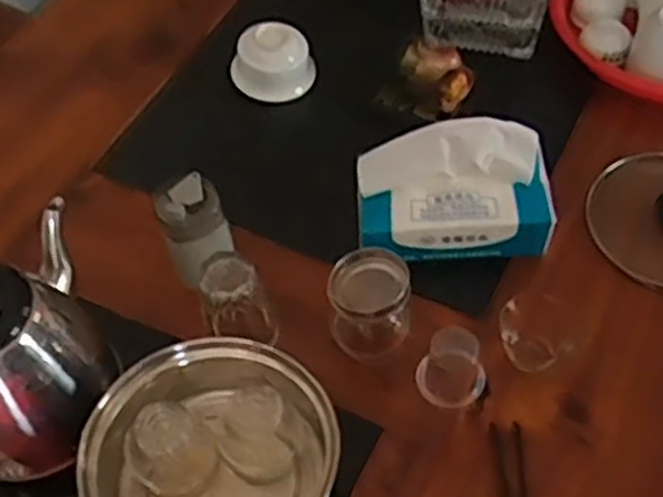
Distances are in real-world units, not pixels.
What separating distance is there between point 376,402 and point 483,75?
0.41m

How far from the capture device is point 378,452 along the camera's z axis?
59.6 cm

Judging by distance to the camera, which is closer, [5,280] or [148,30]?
[5,280]

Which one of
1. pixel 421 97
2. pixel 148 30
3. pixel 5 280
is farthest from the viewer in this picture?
pixel 148 30

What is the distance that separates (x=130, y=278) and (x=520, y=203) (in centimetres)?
32.7

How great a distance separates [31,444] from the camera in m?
0.57

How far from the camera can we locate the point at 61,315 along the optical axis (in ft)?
1.85

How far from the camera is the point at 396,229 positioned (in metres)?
0.66

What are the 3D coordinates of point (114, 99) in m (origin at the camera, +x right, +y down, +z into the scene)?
(-0.213, -0.145, 0.834)

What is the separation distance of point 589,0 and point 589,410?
1.459 feet

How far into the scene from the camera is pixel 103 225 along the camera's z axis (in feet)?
2.37

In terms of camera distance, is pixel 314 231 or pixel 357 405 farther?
pixel 314 231

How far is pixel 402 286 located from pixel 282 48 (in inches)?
12.83

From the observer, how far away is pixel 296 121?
815 mm

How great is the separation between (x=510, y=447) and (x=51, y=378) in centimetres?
33.1

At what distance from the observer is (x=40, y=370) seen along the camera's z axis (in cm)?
54.6

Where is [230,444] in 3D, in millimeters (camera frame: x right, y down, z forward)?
(-68, 131, 537)

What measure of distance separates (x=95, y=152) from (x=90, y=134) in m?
0.02

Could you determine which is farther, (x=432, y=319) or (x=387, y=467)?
(x=432, y=319)

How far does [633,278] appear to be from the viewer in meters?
0.67

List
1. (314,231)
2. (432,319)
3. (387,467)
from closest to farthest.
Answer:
1. (387,467)
2. (432,319)
3. (314,231)

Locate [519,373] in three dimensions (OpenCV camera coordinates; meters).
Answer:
(0.146, 0.097, 0.623)

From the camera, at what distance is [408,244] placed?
671mm
